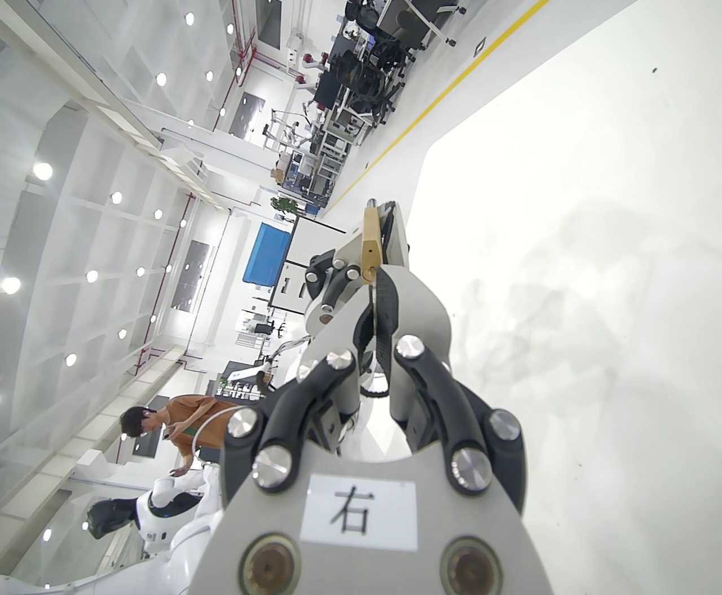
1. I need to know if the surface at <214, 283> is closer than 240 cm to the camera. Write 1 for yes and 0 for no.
0
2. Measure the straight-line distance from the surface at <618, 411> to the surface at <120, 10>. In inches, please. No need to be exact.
220 in.
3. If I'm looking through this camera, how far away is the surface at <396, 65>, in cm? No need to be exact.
387 cm.
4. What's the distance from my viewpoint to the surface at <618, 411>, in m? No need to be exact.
0.18 m.
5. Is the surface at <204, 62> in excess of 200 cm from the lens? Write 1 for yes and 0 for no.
1
